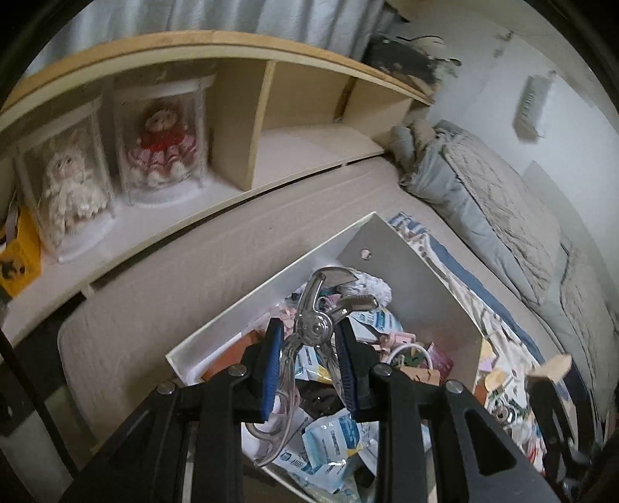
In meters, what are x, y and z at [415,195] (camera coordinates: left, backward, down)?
(-0.359, -0.710, -0.230)

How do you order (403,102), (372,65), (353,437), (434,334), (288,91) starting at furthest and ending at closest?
1. (372,65)
2. (403,102)
3. (288,91)
4. (434,334)
5. (353,437)

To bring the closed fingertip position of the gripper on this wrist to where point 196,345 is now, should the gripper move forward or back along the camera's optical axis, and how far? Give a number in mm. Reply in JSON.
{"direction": "forward", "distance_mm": 30}

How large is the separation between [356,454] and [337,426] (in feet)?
0.162

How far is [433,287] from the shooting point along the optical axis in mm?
308

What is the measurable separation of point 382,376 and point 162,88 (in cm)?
36.2

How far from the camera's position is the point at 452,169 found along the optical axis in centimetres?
61.8

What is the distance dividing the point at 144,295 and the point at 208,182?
244mm

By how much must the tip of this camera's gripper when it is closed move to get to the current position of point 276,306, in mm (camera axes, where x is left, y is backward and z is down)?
(39, -159, 17)

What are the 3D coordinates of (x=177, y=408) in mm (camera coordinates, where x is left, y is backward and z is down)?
(42, -59, 47)

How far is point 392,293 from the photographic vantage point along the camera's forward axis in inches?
14.08

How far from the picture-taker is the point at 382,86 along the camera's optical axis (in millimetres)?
692

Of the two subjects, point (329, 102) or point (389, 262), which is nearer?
point (389, 262)

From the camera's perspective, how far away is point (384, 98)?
2.355 ft

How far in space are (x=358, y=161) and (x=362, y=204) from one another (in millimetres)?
252

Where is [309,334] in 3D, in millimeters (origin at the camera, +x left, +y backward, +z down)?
(-1, -112, 34)

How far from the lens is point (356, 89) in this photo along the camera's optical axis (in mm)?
764

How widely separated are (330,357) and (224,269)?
273mm

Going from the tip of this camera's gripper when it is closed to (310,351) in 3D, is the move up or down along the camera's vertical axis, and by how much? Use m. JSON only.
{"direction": "down", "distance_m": 0.058}

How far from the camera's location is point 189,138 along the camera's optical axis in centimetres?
33.5

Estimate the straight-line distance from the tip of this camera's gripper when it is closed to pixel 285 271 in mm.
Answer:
81

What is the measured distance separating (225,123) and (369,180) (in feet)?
1.492

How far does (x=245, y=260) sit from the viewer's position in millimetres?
363

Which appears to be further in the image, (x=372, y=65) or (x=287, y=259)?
(x=372, y=65)

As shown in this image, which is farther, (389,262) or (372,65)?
(372,65)

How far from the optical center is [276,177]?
476 mm

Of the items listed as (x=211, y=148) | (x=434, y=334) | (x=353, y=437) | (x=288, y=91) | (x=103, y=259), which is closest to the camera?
(x=353, y=437)
